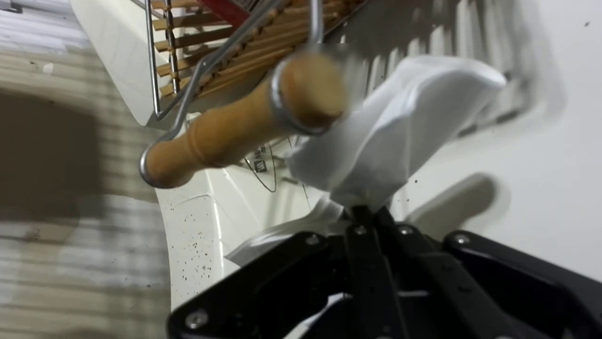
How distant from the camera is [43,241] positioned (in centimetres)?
52.2

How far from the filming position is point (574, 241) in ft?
0.493

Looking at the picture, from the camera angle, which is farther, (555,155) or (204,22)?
(204,22)

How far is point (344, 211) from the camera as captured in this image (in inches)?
6.17

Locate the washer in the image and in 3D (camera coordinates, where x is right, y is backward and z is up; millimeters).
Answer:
(531, 206), at (107, -163, -16)

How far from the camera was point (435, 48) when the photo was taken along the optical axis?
0.664 feet

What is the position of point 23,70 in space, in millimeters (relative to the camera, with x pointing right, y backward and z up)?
(-459, -566, 167)

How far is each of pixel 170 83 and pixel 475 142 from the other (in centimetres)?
21.4

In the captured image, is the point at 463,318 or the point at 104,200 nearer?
the point at 463,318

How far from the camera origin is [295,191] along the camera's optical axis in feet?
0.937

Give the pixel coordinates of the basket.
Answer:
(257, 58)

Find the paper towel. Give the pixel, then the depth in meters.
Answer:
(414, 117), 0.126 meters

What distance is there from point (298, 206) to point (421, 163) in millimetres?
157

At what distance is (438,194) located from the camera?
19.8cm

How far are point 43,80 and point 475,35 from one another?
655mm

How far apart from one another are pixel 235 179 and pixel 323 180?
0.156m

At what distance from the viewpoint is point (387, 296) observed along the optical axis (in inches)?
3.37

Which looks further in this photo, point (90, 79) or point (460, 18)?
point (90, 79)

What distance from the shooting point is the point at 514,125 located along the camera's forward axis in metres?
0.169

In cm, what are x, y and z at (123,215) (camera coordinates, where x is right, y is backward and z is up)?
(-29.9, -57.5, -7.3)
